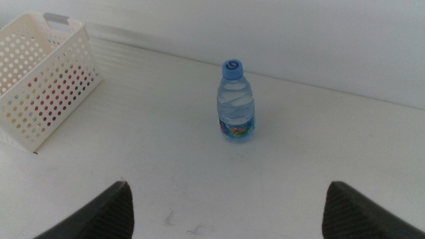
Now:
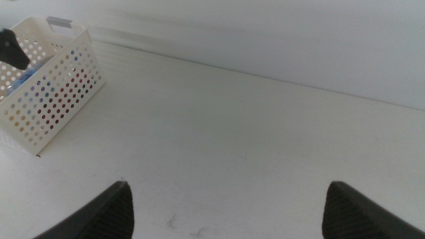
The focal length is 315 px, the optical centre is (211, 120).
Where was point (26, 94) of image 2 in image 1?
[23, 90]
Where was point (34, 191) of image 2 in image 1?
[31, 188]
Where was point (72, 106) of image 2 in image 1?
[69, 103]
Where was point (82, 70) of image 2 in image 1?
[79, 67]
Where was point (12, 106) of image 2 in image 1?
[9, 102]
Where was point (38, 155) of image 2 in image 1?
[35, 152]
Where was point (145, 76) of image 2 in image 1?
[143, 74]
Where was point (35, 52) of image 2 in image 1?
[32, 49]
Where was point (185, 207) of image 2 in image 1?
[183, 204]
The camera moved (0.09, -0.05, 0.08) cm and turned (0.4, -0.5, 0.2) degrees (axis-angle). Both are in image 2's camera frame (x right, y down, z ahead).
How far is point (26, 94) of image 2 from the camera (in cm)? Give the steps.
Match in image 1: (23, 90)
Lens distortion: small
Corrected for the turn = (23, 90) rotated by (-0.4, 0.5, -0.2) degrees = (27, 93)
Shift in x = 27 − 26 = 1 px, too small to triangulate
Estimated depth ≈ 55.6 cm
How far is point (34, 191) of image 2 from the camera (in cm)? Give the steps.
Match in image 1: (31, 188)
Lens distortion: small
Corrected for the turn = (31, 188) rotated by (-0.4, 0.5, -0.2) degrees = (35, 191)
Shift in x = 35 − 34 = 1 px, too small to triangulate
Estimated depth ≈ 57.5 cm
